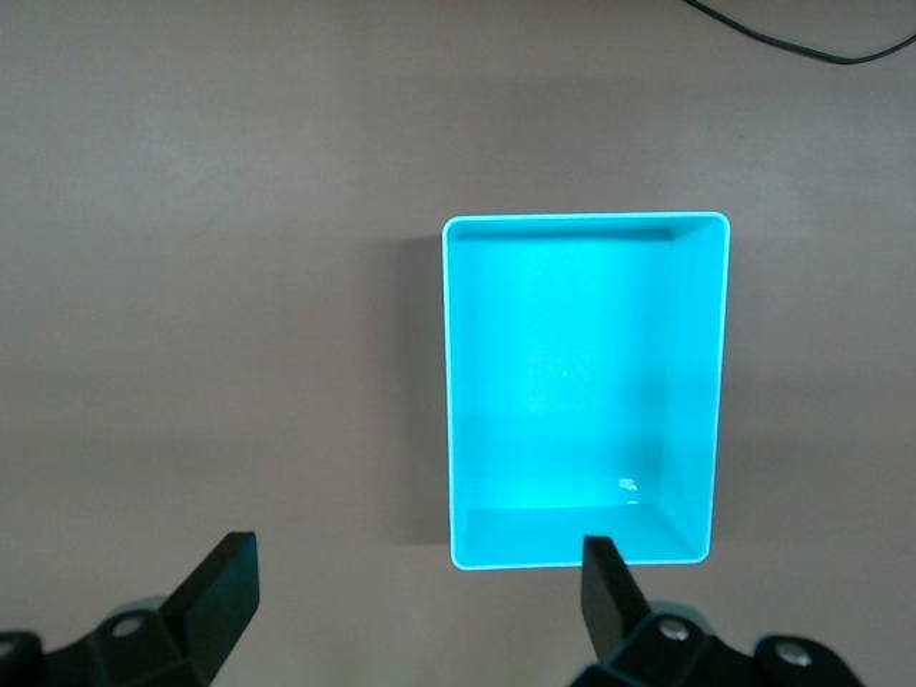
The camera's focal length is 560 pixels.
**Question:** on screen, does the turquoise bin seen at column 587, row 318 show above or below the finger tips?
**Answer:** above

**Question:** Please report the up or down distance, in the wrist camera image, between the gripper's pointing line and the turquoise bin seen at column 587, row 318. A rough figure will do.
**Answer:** up by 4 centimetres

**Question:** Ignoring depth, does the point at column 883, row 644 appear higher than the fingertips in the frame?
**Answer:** no

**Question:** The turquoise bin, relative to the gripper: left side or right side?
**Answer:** right

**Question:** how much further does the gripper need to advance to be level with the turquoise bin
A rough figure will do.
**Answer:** 40 centimetres

